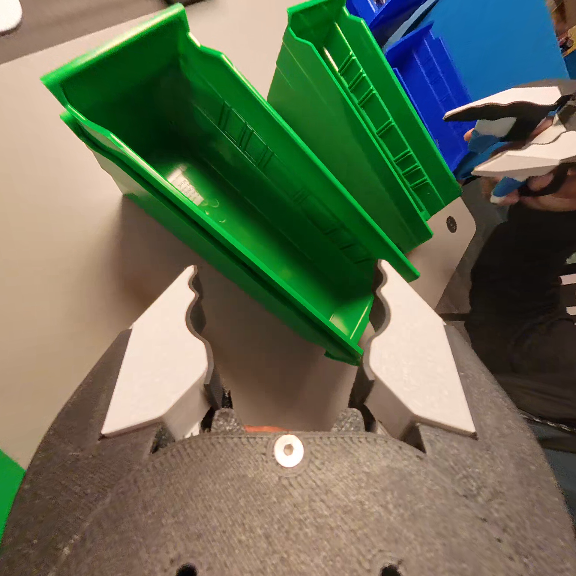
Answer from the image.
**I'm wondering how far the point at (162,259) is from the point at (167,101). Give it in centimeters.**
14.1cm

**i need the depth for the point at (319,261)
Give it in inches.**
11.6in

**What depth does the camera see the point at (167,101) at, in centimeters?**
20.6cm

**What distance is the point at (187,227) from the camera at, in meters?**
0.187m

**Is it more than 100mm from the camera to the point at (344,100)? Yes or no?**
yes

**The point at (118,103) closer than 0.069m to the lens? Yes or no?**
no

